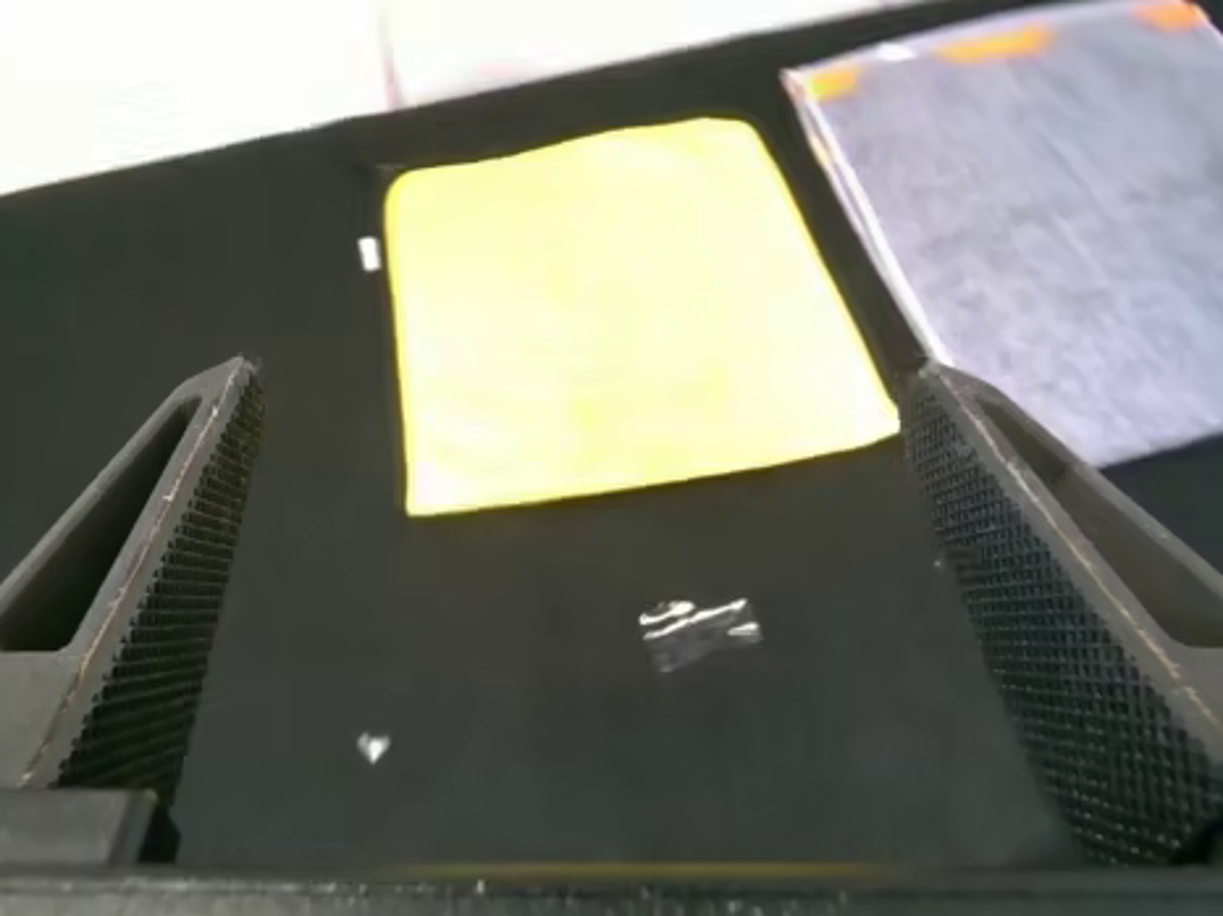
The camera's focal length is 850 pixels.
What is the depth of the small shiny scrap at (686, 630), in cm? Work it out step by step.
Physical size ≈ 6.1 cm
Edges: (645, 645), (752, 609)
Apparent size = √((752 − 645)² + (645 − 609)²) = 113 px
Depth = focal length × physical size / apparent size = 850 × 6.1 / 113 = 45.9 cm
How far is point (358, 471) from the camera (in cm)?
50.9
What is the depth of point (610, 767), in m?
0.41
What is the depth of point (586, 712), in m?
0.43
